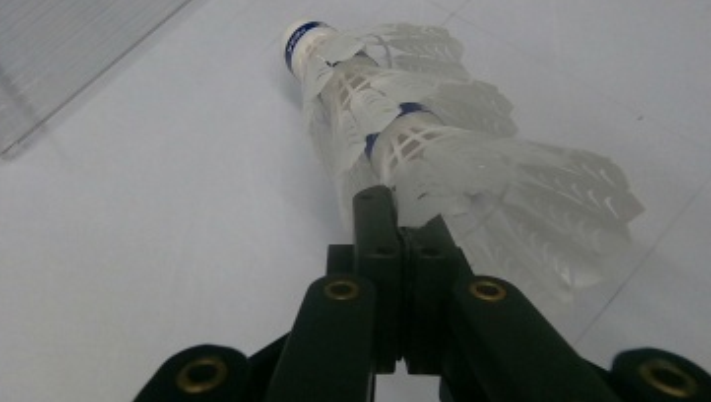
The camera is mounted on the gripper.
Q1. Need depth of the white tabletop at (119, 263) from the camera. Report lengths in mm.
A1. 178

Q2. Which of the two, the spot at (207, 30) or the spot at (288, 314), is further from the camera?
A2. spot at (207, 30)

Q3. Check whether the distance from the camera to the spot at (513, 4) exceeds 300 millimetres. True or false?
A3. False

